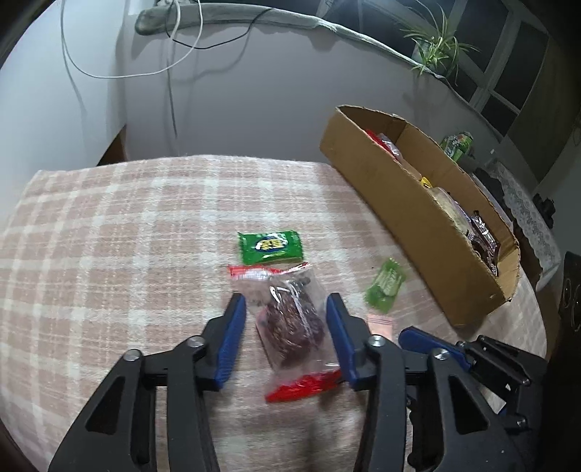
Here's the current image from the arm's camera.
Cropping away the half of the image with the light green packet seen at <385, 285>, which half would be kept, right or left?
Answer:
left
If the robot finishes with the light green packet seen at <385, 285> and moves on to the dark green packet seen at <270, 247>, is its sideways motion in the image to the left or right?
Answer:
left
